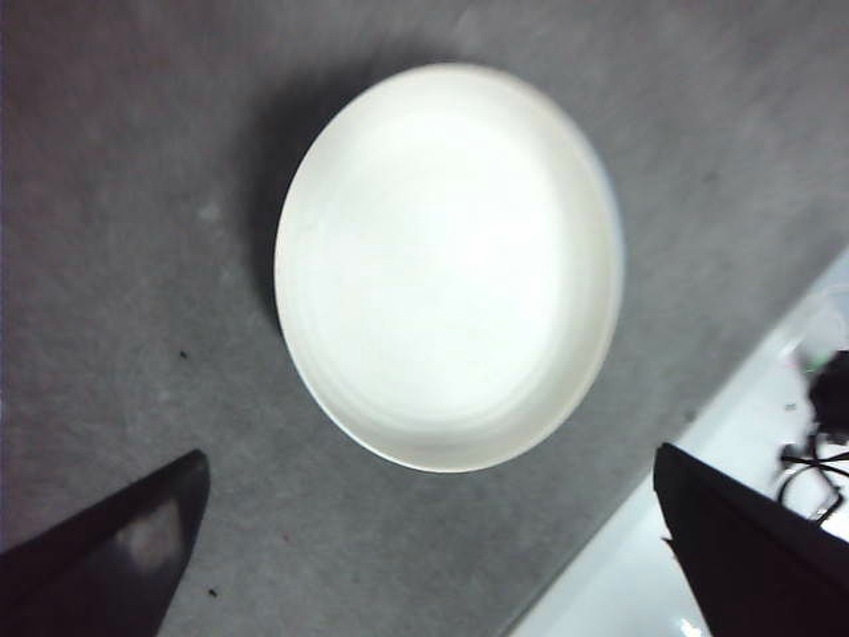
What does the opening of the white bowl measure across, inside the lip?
19.6 centimeters
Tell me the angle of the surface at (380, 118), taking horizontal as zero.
35°
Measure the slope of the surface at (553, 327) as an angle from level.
20°
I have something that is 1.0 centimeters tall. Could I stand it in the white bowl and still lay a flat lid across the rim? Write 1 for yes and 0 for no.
1
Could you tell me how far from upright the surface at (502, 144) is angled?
72°
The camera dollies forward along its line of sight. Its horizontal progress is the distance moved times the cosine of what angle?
68°
